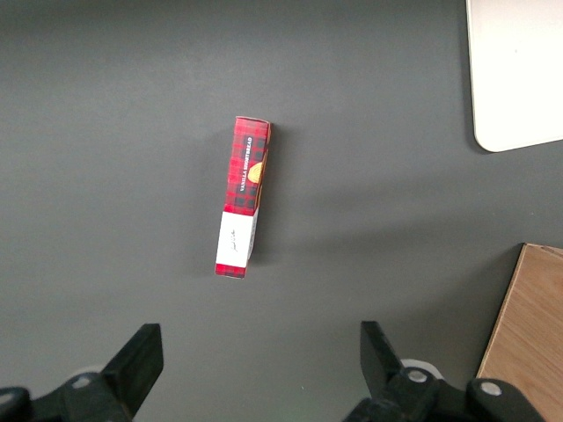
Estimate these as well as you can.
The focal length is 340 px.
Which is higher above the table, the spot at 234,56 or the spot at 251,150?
the spot at 251,150
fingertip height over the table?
roughly 38.2 centimetres
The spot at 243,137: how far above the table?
roughly 10.0 centimetres
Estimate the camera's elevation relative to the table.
roughly 52.9 centimetres
